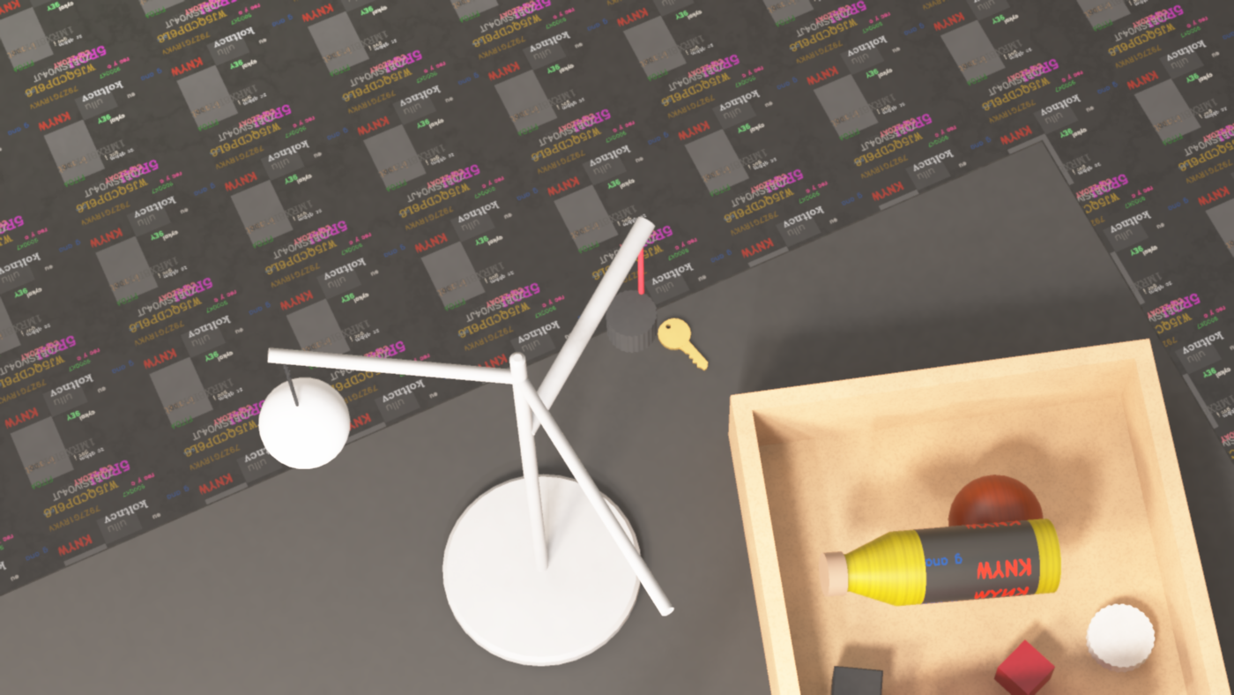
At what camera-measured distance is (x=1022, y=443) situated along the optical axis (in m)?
2.17

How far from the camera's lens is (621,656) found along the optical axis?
211.3 cm

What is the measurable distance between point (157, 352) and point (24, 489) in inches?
7.82

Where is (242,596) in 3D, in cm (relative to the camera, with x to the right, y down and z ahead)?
(-26.7, 17.8, 213.5)

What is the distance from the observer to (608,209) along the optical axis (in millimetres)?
3194

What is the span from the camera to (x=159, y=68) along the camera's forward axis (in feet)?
10.73

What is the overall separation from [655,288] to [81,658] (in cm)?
115.4

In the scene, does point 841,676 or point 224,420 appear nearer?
point 841,676

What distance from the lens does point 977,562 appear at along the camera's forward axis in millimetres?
2025

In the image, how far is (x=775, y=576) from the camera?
2056 mm

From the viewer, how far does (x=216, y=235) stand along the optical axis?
3190mm

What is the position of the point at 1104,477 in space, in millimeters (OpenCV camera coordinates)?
(352, 94, 2158)

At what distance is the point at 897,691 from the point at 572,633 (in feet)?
0.76

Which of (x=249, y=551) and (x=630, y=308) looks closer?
(x=630, y=308)

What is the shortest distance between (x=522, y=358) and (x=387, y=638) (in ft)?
1.34

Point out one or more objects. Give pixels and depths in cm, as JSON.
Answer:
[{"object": "cube", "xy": [1024, 670], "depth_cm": 207.2}, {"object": "ball", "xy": [304, 423], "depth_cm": 184.8}]

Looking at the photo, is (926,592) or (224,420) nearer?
(926,592)

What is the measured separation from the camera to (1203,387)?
310.3cm
